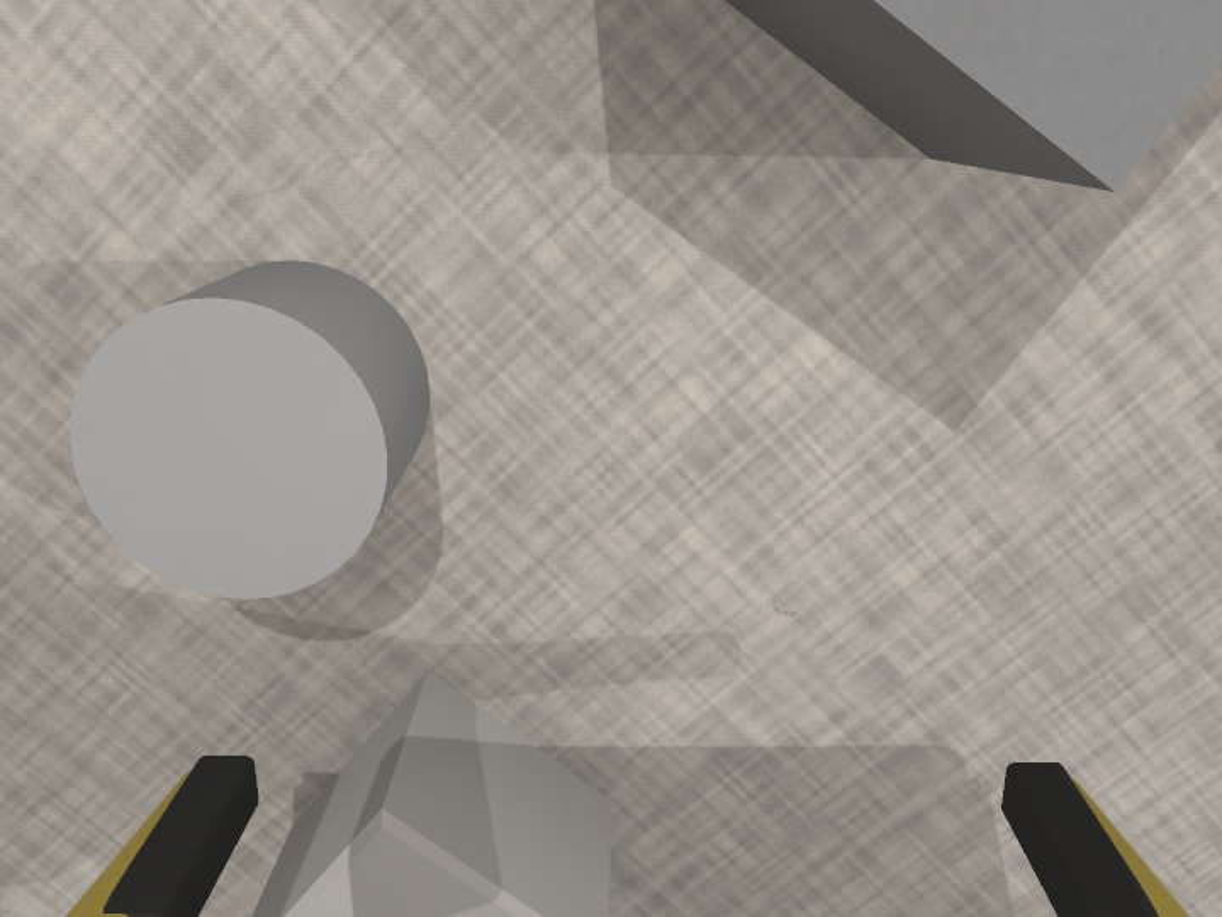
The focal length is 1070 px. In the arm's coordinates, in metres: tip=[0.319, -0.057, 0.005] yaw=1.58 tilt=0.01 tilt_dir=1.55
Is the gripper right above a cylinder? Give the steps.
Cylinder: pixel (250, 428)
Spot straight below the gripper: (625, 638)
Gap right in the picture: about -0.043 m
Gap up in the picture: about 0.041 m
Picture right, in the arm's axes = (cos(yaw), sin(yaw)) = (cos(1.58), sin(1.58)) = (-0.009, 1.000)
Picture up, in the arm's axes = (-sin(yaw), cos(yaw)) = (-1.000, -0.009)
Move = gap right * picture right + gap up * picture up = -0.043 * (-0.009, 1.000) + 0.041 * (-1.000, -0.009) = (-0.041, -0.043) m
New position = tip + move = (0.319, -0.057) + (-0.041, -0.043) = (0.278, -0.100) m
Length of the move = sqrt((-0.041)^2 + (-0.043)^2) = 0.059 m
Lined up (within 0.02 m)? 0.059 >= 0.02, so no
